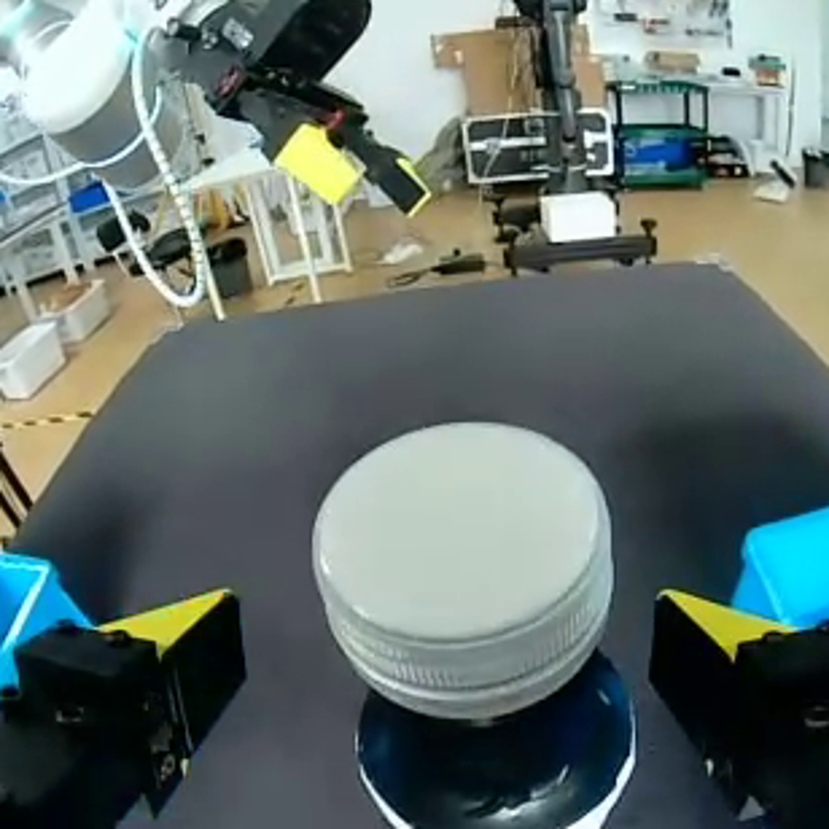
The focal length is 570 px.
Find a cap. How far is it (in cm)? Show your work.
Position in the image: (464, 534)
Edge pixels: (318, 581), (608, 561)
Size in the image = √((608 - 318)² + (581 - 561)²) = 291 px
Physical size ≈ 3.8 cm
Distance = focal length · physical size / size in the image = 570 · 3.8 / 291 = 7.4 cm
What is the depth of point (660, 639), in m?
0.101
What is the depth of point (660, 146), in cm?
341.0
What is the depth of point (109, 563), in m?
0.323
